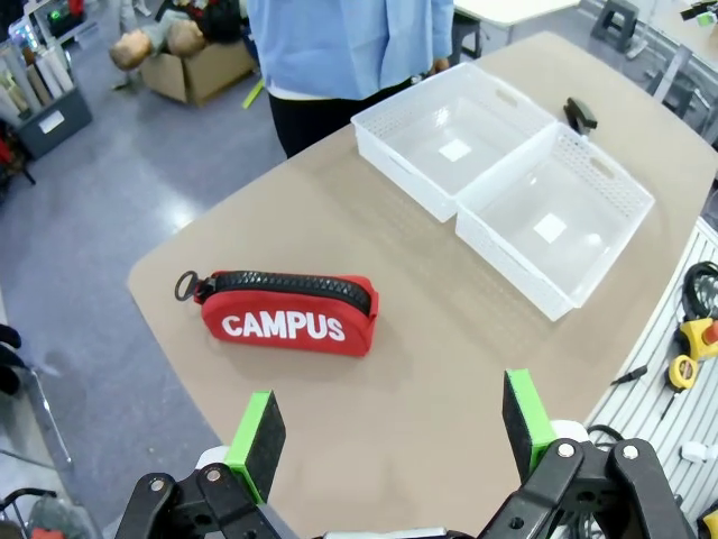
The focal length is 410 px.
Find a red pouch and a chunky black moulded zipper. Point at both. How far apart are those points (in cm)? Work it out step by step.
Red pouch: at (318, 313), depth ~ 45.8 cm
Chunky black moulded zipper: at (344, 291), depth ~ 43.3 cm
Gap in the image plane ~ 4.1 cm
Depth gap = 45.8 - 43.3 = 2.5 cm
Straight-line distance = sqrt(gap in the image plane**2 + depth gap**2) = sqrt(4.1**2 + 2.5**2) = 4.8 cm
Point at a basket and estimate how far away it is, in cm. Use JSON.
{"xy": [552, 216], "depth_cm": 60.4}
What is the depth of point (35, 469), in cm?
113.6
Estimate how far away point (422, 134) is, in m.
0.68
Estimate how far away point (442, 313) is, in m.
0.53
